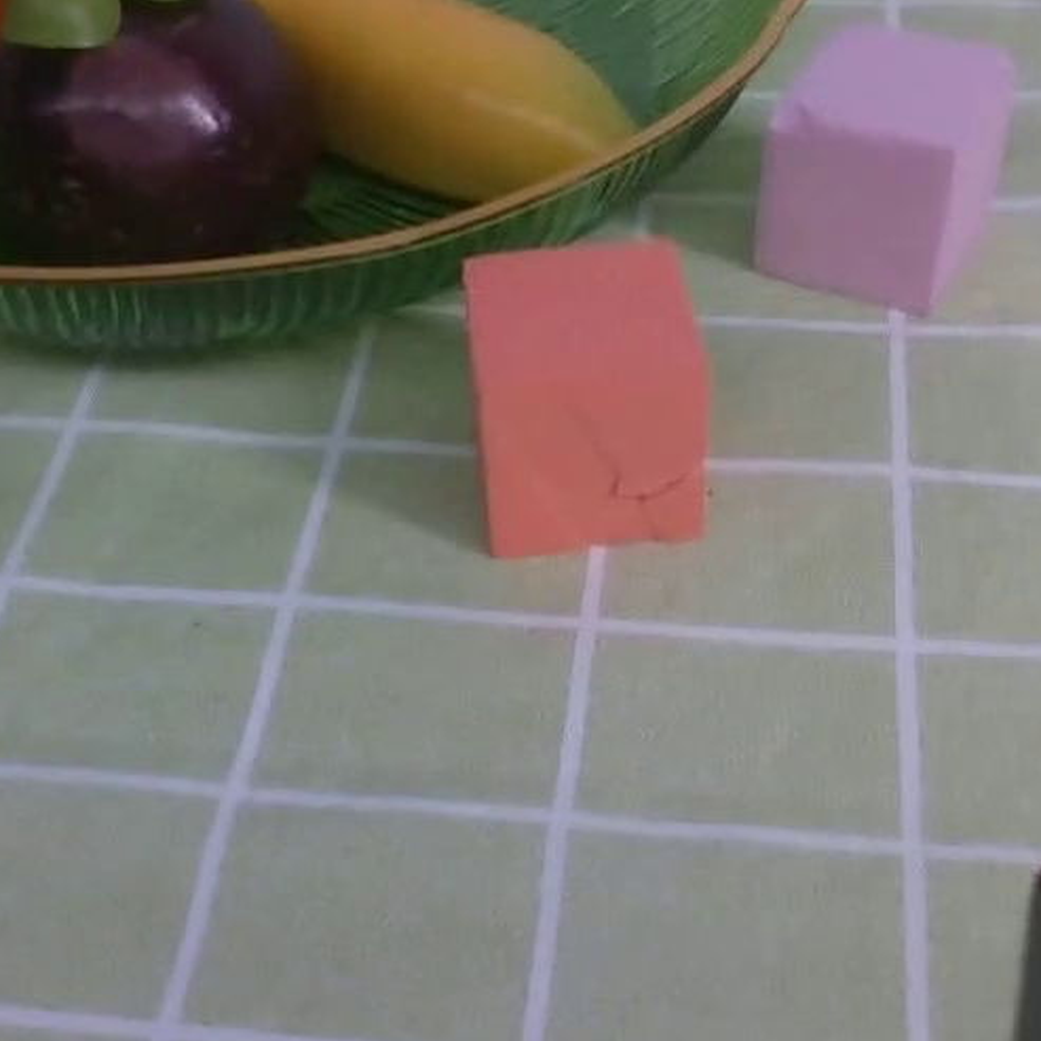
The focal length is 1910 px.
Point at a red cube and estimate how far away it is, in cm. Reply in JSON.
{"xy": [588, 391], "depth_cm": 29.2}
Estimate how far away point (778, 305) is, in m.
0.359
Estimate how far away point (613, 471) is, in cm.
30.2
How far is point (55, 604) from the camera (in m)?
0.314
